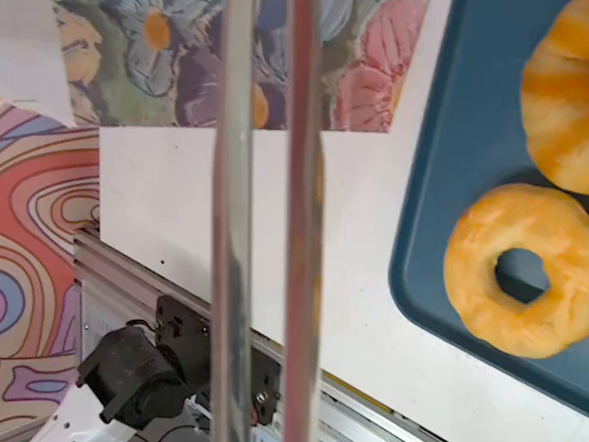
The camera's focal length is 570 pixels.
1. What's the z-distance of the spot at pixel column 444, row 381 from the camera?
45.6 centimeters.
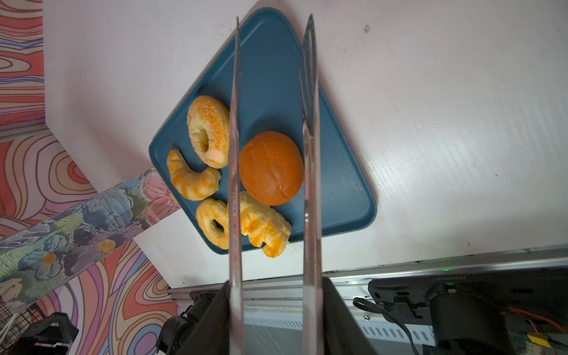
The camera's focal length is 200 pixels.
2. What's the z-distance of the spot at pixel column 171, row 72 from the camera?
32.6 centimeters.
